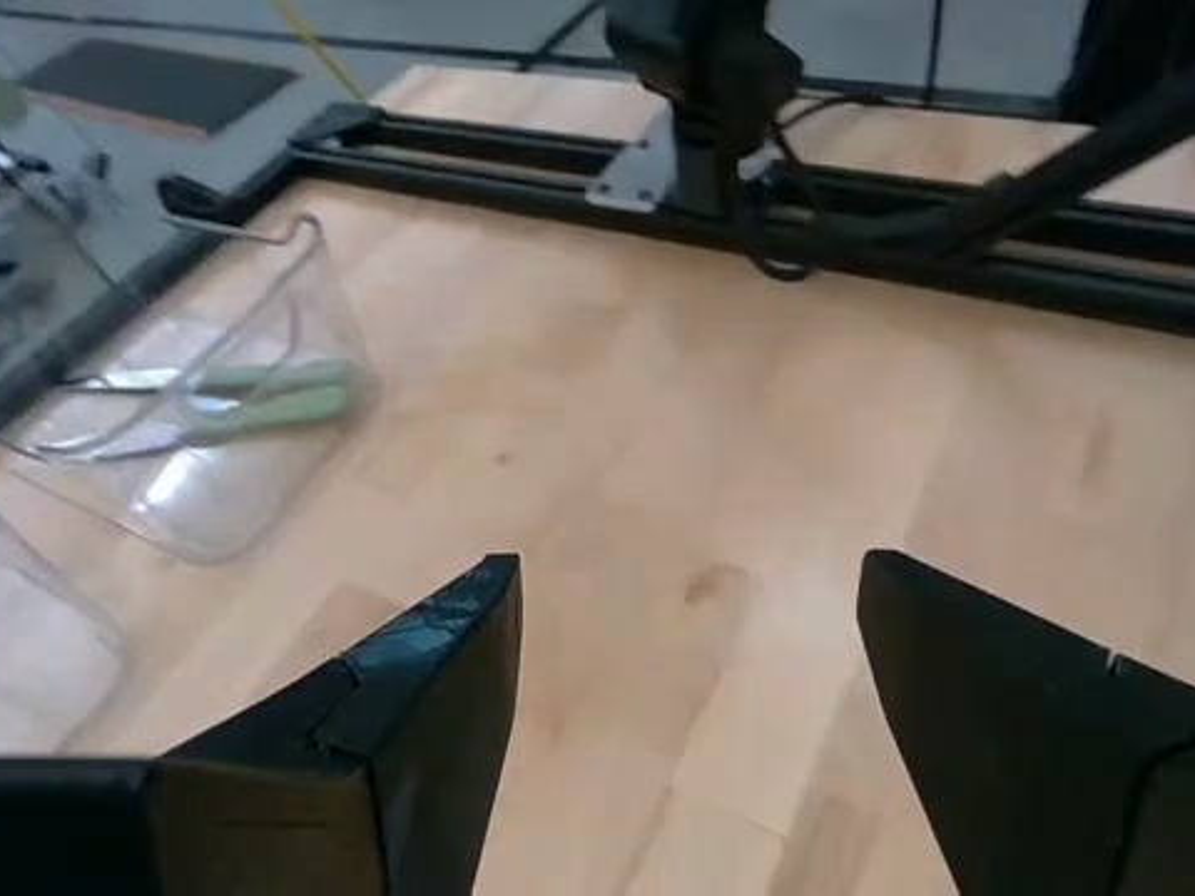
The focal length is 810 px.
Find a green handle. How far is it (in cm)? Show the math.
Pixel: (309, 406)
Opposite edges: (186, 434), (346, 398)
Span in the image = sqrt((346 - 186)^2 + (434 - 398)^2) = 164 px
Actual span ≈ 10.1 cm
Depth = focal length * actual span / span in the image = 810 * 10.1 / 164 = 49.9 cm
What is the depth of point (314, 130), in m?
0.68
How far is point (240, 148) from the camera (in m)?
2.68
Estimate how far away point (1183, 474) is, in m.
0.36
